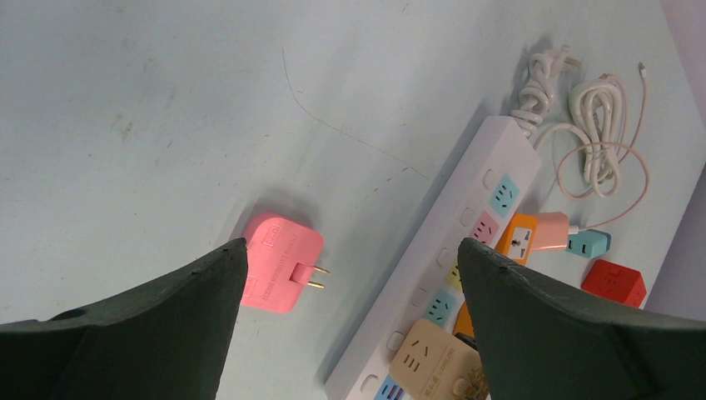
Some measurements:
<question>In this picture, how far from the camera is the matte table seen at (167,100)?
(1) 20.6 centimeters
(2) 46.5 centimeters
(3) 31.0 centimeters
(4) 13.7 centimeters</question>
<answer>1</answer>
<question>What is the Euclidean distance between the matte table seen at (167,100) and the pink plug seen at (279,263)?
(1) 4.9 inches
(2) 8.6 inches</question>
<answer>1</answer>
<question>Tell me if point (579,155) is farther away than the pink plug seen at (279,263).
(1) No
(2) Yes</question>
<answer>2</answer>
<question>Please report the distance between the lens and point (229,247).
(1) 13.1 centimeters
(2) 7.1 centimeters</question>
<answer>1</answer>
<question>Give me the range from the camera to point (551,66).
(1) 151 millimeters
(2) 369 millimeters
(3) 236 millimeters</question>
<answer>2</answer>
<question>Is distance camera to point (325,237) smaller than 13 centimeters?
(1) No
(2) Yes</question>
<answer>1</answer>
